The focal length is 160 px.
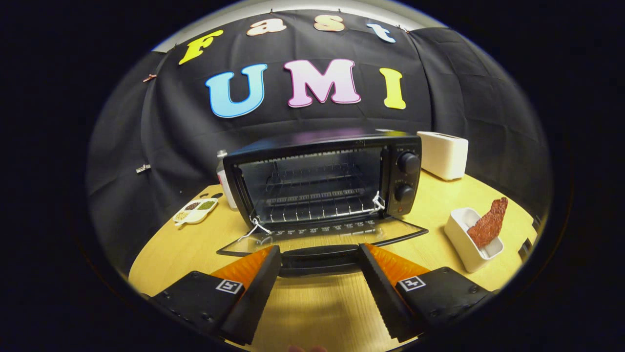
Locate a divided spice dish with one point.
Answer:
(195, 211)

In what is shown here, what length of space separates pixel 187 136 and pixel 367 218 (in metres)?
0.884

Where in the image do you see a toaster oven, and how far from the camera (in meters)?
[322,178], 0.435 meters

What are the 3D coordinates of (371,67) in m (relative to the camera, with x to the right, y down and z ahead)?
(0.305, -0.734, 0.619)

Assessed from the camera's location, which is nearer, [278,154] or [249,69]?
[278,154]

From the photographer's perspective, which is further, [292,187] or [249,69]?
[249,69]

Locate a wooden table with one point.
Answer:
[313, 303]

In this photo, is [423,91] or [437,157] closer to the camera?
[437,157]

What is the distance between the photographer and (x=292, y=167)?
1.475 ft

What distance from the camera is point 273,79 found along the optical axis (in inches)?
23.11

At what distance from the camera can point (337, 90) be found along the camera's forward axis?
65.5 centimetres

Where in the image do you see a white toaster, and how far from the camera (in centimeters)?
(444, 155), 40.4 centimeters

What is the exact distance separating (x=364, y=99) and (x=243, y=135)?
633 mm

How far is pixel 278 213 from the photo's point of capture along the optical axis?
321mm

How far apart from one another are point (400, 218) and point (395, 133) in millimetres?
202

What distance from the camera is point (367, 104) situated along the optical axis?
70.3 cm

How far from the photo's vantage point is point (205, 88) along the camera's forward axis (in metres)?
0.513

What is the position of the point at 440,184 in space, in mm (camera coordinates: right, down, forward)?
(403, 6, 411)

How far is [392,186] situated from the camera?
25.7cm

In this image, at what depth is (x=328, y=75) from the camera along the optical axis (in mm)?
617

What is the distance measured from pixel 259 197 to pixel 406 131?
2.928ft
